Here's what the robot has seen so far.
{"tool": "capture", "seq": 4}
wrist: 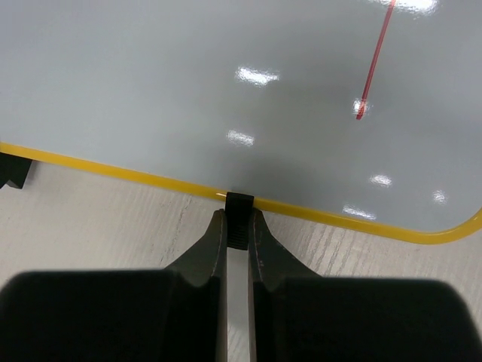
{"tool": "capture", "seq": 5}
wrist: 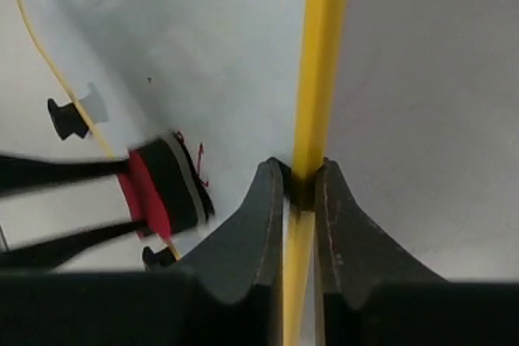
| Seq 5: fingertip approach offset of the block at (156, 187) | 2 cm |
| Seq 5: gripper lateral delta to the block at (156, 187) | 5 cm to the left |
